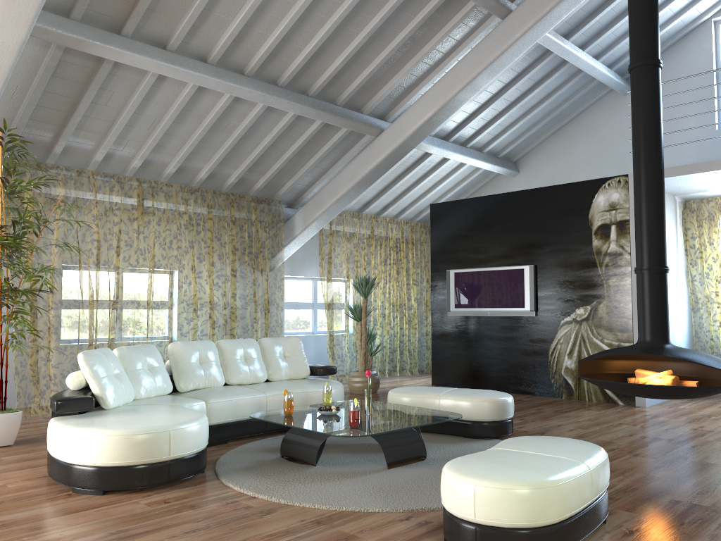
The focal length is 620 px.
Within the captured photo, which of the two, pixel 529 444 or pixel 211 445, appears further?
pixel 211 445

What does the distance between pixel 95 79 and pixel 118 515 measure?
13.3 feet

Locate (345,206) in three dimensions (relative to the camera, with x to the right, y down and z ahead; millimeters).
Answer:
(-202, -860, 8336)

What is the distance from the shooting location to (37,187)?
5103mm

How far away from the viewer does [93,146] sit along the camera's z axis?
658cm

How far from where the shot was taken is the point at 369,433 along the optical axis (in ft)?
12.5

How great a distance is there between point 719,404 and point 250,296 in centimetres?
907

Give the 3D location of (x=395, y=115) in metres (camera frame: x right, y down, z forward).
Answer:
(0.43, -1.92, 7.76)

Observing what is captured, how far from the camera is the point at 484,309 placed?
8284 millimetres

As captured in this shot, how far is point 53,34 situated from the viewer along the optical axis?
4.91 metres

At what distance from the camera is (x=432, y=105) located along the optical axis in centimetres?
707

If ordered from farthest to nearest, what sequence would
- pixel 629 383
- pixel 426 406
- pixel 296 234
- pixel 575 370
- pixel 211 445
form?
pixel 296 234, pixel 575 370, pixel 426 406, pixel 211 445, pixel 629 383

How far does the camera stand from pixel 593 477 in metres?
2.89

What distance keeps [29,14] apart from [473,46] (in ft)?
15.2

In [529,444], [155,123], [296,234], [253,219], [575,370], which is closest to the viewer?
[529,444]

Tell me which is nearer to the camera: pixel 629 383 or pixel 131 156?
pixel 629 383

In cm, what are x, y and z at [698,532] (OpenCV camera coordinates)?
(160, 125, 297)

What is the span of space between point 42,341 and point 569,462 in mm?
10529

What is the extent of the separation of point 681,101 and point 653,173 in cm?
428

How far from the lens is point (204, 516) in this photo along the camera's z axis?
3.21 m

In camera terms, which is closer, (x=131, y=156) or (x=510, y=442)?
(x=510, y=442)

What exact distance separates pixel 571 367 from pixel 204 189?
816 cm

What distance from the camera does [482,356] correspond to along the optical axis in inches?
328
